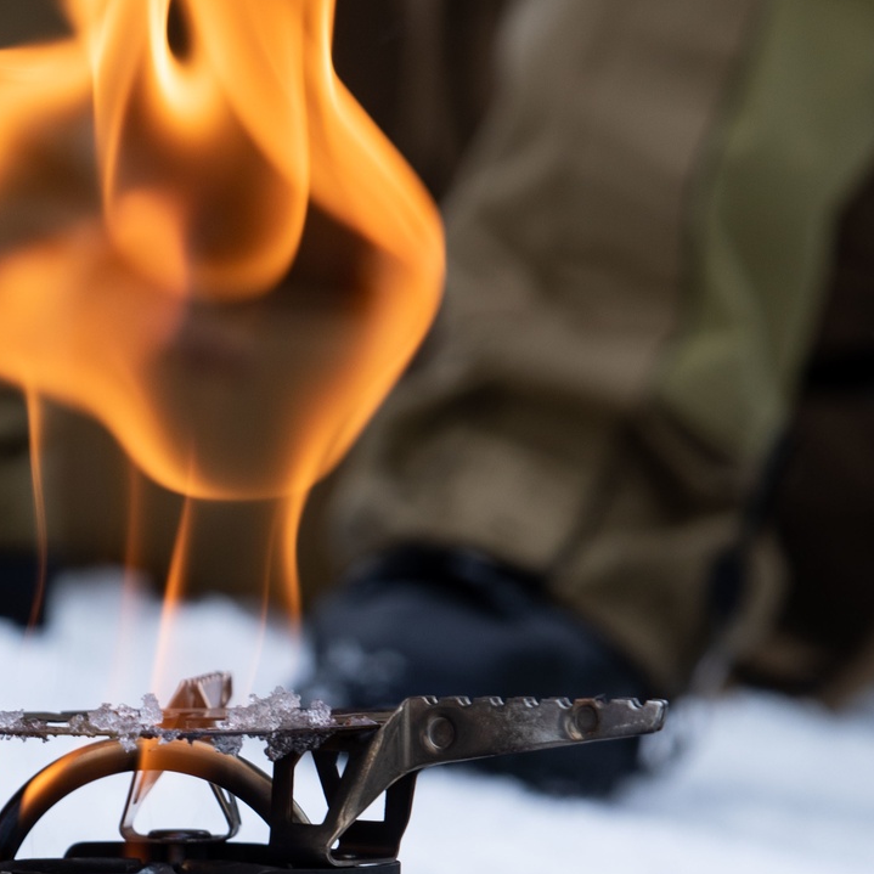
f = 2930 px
From the black boot at (469, 653) to the spot at pixel (738, 501) it is 0.172 meters.
Relative to the spot at pixel (518, 728), the black boot at (469, 653) is further back by 0.506 meters.
From where the picture was taken, the spot at pixel (328, 846) is about 0.542 meters away.
The Euclidean distance from the spot at pixel (745, 373) to the spot at pixel (328, 846) measures 0.648 meters.
The camera is separated from the spot at pixel (745, 373) by 1.151 meters.
